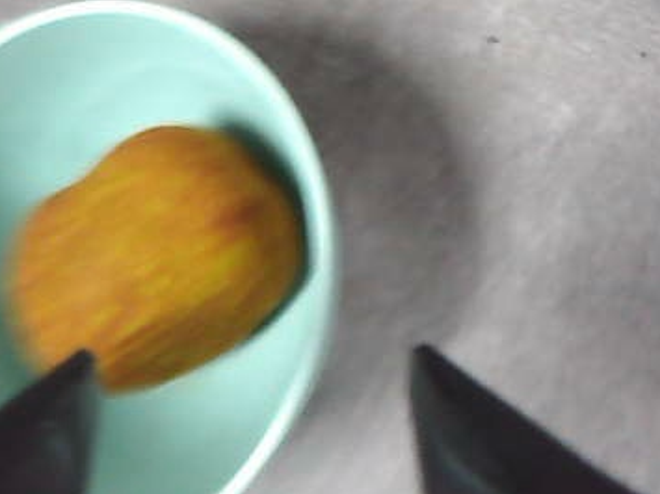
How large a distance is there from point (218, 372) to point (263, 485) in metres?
0.03

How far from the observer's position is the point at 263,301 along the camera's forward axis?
19.4cm

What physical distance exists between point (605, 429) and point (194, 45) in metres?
0.12

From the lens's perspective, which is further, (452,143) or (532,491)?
(452,143)

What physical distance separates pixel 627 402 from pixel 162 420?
11.0cm

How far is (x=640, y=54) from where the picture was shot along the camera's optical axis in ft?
0.67

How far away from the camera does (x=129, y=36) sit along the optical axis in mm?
189

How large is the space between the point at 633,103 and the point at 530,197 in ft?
0.10

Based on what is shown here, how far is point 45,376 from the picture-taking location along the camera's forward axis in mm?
110

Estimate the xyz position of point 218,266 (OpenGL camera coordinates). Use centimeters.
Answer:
(-2.4, -0.4, -18.2)

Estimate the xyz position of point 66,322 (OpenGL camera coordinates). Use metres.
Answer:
(-0.059, -0.017, -0.187)

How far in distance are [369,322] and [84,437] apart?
0.11 metres

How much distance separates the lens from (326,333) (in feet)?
0.55

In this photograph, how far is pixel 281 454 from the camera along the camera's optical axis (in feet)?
0.71

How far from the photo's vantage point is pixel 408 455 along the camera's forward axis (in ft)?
0.68

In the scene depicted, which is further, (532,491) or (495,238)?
(495,238)

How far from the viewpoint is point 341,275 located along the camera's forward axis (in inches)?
8.52

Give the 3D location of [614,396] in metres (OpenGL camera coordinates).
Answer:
(0.062, -0.032, -0.196)

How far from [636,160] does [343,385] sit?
87mm

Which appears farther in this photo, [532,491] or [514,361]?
[514,361]

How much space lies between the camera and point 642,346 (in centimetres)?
19.5
